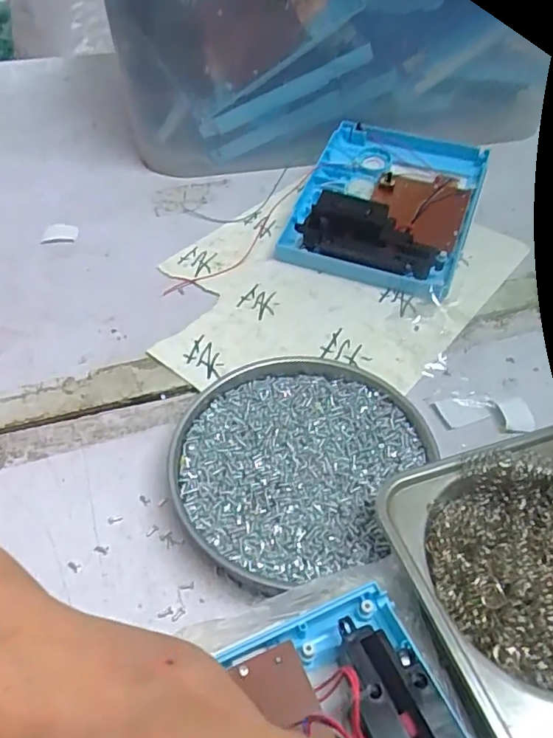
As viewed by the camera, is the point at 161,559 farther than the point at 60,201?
No

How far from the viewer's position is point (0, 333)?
14.92 inches

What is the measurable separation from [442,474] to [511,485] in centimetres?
3.2

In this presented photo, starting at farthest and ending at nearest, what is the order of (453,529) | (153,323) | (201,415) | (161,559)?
(153,323) > (201,415) > (161,559) > (453,529)

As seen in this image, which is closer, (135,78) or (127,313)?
(127,313)

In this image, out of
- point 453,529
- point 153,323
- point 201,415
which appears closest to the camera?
point 453,529

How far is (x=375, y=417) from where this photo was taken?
1.048 ft

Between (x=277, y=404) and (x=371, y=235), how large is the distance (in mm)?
158

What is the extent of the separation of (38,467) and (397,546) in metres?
0.20

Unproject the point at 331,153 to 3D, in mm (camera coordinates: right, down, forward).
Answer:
(48, -187, 488)

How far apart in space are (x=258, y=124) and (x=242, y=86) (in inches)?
1.38

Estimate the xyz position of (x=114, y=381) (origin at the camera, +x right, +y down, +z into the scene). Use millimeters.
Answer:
(-101, 8, 350)

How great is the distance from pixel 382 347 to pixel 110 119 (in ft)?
1.38

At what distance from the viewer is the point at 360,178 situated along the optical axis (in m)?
0.48

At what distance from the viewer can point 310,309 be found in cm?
39.5

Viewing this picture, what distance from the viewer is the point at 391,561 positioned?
24.5 cm

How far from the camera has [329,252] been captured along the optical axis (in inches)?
16.22

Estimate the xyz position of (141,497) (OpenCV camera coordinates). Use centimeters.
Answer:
(-7.2, 6.8, 29.9)

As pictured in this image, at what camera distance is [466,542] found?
0.806 ft

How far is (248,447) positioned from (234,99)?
335mm

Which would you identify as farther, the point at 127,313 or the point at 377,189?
the point at 377,189

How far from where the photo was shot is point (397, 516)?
25.0 centimetres

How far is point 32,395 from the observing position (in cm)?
34.2
